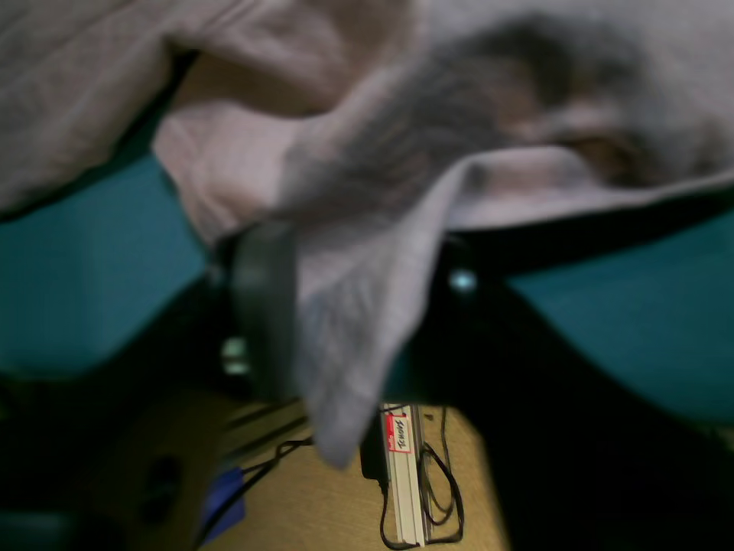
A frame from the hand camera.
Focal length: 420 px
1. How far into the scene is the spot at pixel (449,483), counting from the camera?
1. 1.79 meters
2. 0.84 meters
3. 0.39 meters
2
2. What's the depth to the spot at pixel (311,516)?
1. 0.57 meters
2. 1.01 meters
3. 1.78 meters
2
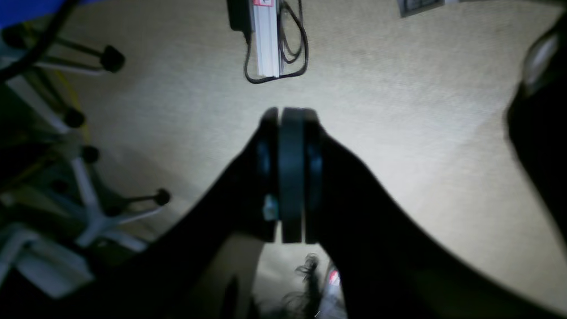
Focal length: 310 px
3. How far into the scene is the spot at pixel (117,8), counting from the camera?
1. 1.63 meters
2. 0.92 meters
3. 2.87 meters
2
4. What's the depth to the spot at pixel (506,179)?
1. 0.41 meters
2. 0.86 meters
2
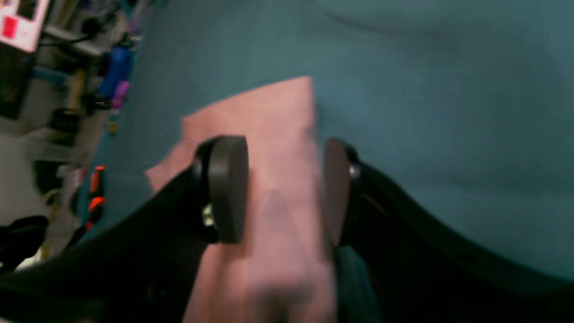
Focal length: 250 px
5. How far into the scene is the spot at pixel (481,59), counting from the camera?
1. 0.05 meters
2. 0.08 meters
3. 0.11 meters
3
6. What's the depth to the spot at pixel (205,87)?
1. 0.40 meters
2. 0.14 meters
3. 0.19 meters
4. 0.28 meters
4
